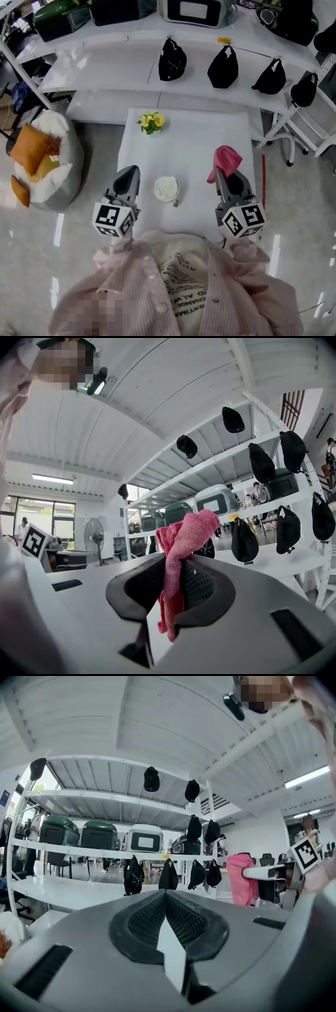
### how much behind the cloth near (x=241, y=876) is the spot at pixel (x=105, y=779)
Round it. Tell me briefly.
Roughly 2 ft farther from the camera.

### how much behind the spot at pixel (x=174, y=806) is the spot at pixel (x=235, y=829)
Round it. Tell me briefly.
Roughly 8 ft farther from the camera.

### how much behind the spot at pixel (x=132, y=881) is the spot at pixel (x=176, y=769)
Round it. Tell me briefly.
Roughly 3 ft farther from the camera.

